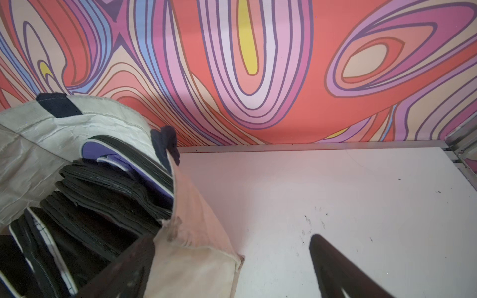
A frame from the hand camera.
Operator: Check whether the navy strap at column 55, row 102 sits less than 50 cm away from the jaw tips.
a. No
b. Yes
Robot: b.
